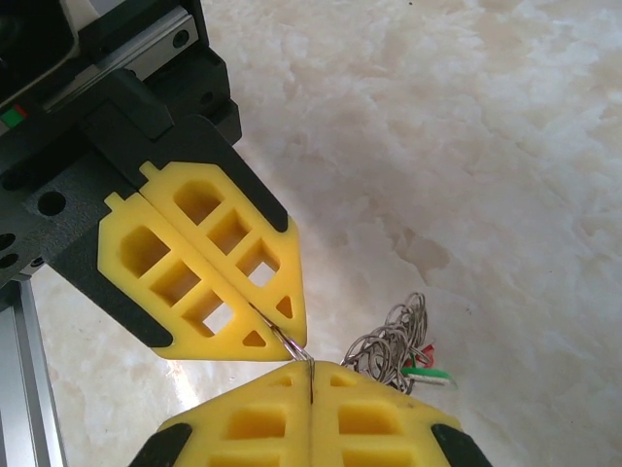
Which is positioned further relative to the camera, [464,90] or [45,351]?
[464,90]

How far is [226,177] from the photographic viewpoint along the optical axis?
104 millimetres

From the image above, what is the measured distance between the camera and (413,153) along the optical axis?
1.006 ft

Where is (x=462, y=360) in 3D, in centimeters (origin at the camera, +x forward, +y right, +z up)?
(23.2, 9.2, -7.5)

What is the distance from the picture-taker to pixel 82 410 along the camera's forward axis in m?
0.266

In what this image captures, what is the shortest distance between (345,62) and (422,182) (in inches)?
6.21

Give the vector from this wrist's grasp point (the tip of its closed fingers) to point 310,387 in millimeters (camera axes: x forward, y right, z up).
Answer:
(-17, -1, 5)

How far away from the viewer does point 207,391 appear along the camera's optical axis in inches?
10.02

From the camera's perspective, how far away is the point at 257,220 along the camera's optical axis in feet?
0.350

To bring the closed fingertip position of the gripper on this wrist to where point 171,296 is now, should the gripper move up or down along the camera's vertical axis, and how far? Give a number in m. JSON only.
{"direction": "up", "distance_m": 0.019}

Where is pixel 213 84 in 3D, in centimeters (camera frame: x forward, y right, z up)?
(13.6, -3.5, 5.5)

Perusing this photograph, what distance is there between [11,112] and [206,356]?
0.257ft

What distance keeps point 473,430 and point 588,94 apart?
26.8 centimetres

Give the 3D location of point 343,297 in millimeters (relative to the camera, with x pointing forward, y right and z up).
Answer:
(265, 22, -41)

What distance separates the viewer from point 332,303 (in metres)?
0.265

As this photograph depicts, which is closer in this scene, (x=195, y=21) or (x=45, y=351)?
(x=195, y=21)

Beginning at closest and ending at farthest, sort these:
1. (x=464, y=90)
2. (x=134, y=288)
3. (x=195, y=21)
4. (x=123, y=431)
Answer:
(x=134, y=288)
(x=195, y=21)
(x=123, y=431)
(x=464, y=90)

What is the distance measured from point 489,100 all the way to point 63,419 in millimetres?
405

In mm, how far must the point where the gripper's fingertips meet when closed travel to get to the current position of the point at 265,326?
21

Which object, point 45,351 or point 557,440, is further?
point 45,351

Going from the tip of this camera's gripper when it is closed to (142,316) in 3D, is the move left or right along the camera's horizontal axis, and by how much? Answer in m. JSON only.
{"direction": "left", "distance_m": 0.044}

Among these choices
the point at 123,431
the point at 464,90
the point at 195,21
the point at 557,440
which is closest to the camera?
the point at 195,21

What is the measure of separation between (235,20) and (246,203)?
1.369ft

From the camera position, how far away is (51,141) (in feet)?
0.298

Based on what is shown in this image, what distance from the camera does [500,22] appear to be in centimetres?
35.2

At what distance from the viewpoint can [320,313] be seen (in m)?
0.263
